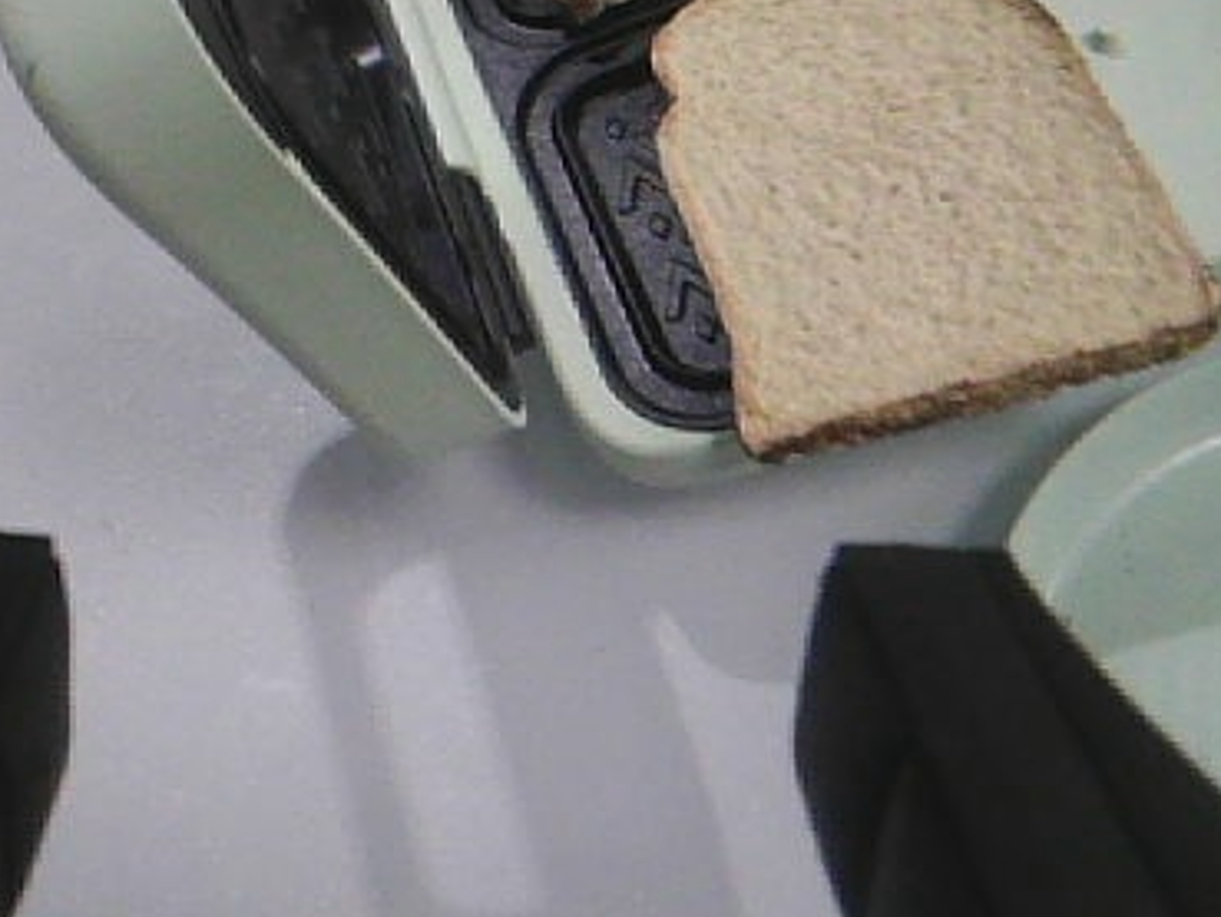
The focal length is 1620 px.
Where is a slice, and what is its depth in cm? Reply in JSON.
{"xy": [928, 213], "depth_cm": 38.3}
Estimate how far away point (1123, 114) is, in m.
0.399
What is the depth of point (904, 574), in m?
0.106
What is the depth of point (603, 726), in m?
0.413
